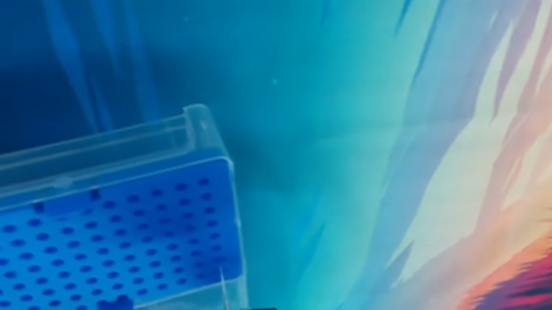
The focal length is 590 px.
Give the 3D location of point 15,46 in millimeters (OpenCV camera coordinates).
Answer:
(-91, -38, 202)

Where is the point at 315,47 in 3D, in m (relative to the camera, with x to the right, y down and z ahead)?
(0.016, -0.044, 0.243)

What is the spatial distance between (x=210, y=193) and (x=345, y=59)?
8.1 centimetres

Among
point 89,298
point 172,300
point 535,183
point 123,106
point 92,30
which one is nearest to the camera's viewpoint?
point 92,30

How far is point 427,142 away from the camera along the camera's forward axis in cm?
30.5

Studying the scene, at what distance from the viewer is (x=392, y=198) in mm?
328

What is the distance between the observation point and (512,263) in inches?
16.53

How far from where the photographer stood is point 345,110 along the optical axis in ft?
0.89

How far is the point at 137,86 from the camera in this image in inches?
9.02

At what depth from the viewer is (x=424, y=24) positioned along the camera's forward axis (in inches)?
9.93

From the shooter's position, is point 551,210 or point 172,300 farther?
point 551,210

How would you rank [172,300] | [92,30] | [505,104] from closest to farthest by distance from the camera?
[92,30] < [505,104] < [172,300]

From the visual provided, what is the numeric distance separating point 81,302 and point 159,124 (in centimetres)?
8.7

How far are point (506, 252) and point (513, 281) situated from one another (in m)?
0.05

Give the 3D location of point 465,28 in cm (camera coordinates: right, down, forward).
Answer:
(8.1, -5.4, 26.0)

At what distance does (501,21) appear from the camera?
0.867 ft

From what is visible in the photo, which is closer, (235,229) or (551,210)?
(235,229)

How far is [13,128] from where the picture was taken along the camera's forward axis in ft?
0.74

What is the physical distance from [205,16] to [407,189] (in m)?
0.16

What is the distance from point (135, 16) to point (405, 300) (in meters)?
0.29

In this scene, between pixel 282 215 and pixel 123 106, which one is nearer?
pixel 123 106

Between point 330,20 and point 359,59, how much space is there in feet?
0.09

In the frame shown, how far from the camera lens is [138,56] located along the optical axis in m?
0.22
